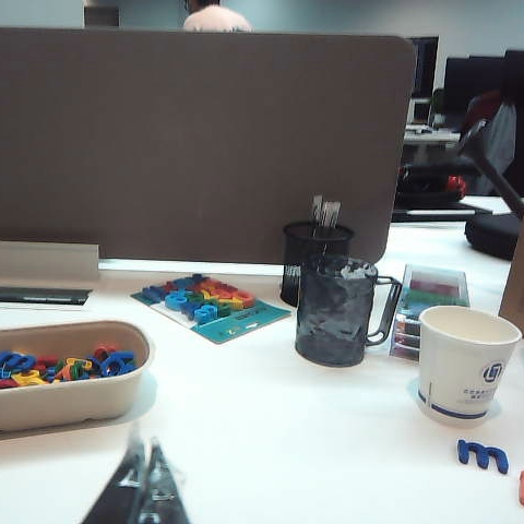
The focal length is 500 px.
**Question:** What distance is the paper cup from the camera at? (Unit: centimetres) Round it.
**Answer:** 40 centimeters

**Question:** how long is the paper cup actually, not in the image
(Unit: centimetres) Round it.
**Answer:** 10 centimeters

